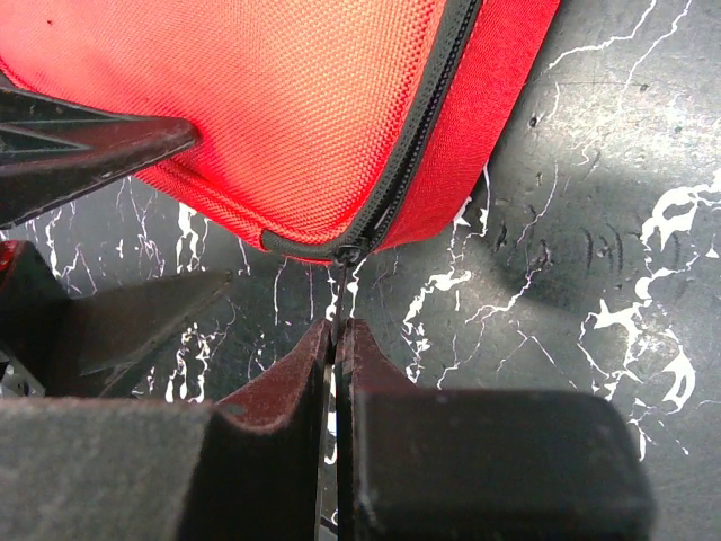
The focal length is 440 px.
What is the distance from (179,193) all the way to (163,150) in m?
0.031

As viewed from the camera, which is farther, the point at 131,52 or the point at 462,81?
the point at 131,52

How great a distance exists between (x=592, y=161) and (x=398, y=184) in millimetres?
114

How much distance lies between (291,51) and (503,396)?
5.37 inches

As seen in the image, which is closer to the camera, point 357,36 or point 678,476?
point 357,36

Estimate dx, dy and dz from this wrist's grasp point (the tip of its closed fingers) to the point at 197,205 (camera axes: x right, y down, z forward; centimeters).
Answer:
(-6.0, -4.5, 3.3)

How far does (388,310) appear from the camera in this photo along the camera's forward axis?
0.260 m

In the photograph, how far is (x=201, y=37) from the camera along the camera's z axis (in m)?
0.154

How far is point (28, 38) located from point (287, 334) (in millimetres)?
204

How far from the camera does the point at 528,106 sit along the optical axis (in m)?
0.205

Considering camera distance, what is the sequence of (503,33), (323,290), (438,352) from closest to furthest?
(503,33) → (438,352) → (323,290)

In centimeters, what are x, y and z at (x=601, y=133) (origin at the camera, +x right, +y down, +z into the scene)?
(10.6, -6.2, 19.4)

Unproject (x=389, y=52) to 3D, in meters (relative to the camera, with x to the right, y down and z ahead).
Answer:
(0.008, -0.063, 0.126)

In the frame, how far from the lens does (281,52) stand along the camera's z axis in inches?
5.53

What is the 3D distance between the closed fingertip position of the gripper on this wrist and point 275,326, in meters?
0.162

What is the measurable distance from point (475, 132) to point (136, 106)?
13.4 centimetres

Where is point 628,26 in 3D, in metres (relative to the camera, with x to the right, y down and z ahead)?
(0.111, -0.103, 0.182)

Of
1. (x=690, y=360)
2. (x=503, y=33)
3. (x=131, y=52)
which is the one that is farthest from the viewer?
(x=690, y=360)

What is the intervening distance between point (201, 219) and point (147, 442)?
0.994ft

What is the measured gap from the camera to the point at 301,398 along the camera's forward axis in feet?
0.263

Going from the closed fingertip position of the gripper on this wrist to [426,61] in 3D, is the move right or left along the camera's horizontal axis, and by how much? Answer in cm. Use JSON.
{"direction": "right", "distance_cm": 2.6}

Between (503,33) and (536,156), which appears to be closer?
(503,33)

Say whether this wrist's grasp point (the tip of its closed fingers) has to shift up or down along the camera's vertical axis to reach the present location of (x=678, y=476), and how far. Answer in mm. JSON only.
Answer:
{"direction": "down", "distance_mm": 79}

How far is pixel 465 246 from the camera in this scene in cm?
23.2

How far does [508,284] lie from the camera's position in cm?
22.6

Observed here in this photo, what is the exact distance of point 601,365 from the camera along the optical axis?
0.214 m

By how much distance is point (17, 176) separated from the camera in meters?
0.123
